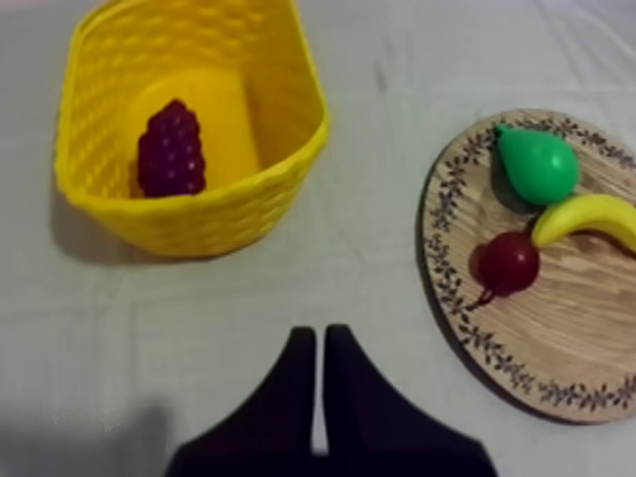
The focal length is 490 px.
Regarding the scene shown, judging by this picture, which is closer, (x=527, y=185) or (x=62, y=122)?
(x=62, y=122)

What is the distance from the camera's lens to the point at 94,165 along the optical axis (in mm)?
364

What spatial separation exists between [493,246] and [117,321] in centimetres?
30.9

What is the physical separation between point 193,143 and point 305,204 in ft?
0.359

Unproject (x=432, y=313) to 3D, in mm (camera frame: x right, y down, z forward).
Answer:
(93, 61, 391)

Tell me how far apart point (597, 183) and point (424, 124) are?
201mm

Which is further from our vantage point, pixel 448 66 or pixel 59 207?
pixel 448 66

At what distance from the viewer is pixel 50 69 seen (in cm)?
47.5

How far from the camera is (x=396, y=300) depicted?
1.295ft

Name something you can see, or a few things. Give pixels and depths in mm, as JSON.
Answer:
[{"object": "yellow basket", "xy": [198, 222], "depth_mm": 317}]

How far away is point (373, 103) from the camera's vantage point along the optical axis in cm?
48.0

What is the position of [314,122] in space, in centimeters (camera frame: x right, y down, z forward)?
(-0.3, -8.2, 34.1)

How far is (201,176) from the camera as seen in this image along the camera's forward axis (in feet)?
1.241

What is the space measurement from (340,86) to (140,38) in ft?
0.678

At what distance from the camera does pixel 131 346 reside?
0.359m

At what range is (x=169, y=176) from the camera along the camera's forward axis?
0.366 metres

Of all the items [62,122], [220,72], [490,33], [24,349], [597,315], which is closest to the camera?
[62,122]

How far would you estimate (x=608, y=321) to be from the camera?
15.57 inches
